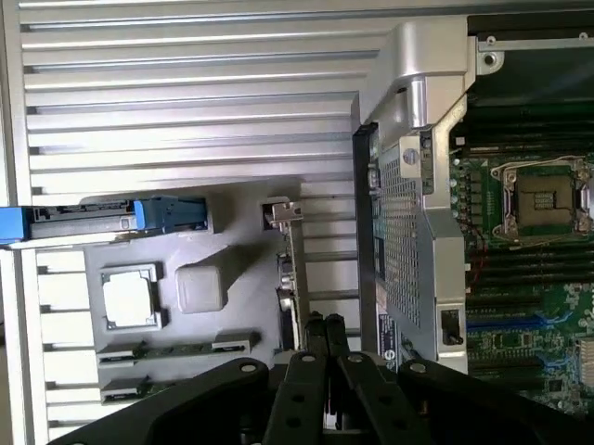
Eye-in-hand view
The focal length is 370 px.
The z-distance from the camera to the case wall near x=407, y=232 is 0.243 m.
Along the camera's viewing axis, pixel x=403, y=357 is 0.341 m out.
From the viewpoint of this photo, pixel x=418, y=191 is 0.218 m away.
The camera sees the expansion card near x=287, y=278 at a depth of 0.291 m.
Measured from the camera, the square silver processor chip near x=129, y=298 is 0.342 m away.
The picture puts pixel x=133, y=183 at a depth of 0.363 m.
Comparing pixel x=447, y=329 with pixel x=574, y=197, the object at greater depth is pixel x=574, y=197.
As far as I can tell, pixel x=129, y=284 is 0.343 m from the camera.
